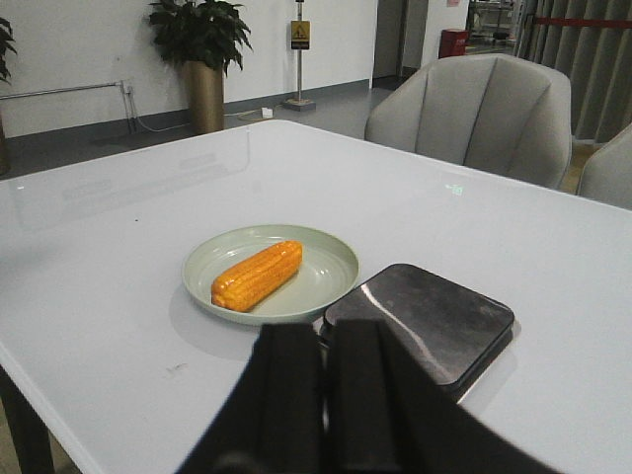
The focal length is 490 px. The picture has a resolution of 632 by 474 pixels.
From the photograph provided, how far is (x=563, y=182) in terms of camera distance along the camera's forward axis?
1.007 metres

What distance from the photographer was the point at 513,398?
411 mm

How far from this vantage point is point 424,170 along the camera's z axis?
917 mm

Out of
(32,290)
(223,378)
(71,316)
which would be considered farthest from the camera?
(32,290)

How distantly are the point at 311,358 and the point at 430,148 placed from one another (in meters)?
1.215

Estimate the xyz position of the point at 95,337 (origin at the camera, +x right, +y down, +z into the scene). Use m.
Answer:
(-0.209, 0.107, 0.470)

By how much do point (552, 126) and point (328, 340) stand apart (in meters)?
0.828

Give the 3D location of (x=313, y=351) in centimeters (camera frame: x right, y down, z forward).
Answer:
(0.0, 2.6, 10.0)

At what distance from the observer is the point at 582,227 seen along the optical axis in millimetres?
714

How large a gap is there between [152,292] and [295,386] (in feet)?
1.591

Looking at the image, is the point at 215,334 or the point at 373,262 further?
the point at 373,262

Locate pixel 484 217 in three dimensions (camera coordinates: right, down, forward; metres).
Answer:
(0.257, -0.012, 0.733)

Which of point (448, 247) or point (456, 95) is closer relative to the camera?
point (448, 247)

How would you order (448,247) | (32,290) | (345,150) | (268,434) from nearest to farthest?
(268,434)
(32,290)
(448,247)
(345,150)

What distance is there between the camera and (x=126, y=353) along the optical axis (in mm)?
451

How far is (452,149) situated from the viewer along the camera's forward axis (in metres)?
1.238

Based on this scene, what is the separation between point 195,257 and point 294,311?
0.469 ft

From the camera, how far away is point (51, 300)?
0.521 meters

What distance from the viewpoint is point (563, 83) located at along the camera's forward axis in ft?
3.551

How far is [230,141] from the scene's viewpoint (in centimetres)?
105.7

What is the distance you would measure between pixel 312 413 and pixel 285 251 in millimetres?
461

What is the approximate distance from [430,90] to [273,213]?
0.694 meters

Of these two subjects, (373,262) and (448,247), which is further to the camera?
(448,247)
